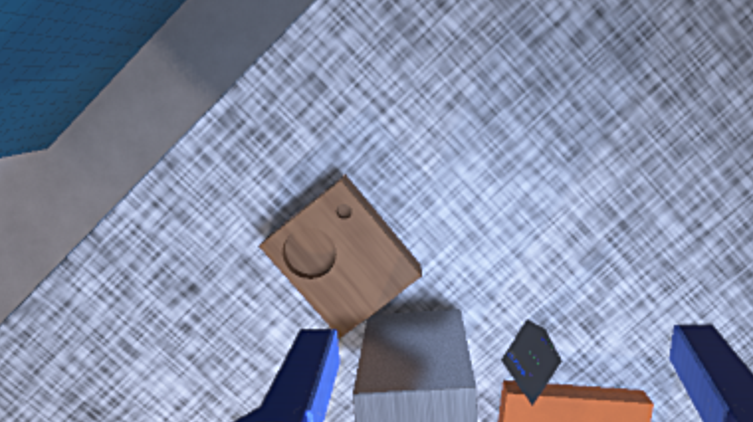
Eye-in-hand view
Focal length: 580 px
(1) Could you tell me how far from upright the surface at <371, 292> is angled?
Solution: around 90 degrees
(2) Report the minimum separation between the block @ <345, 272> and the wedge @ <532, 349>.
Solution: around 9.8 cm
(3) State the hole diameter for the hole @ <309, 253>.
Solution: around 4.0 cm
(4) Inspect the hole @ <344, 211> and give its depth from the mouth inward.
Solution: around 0.8 cm
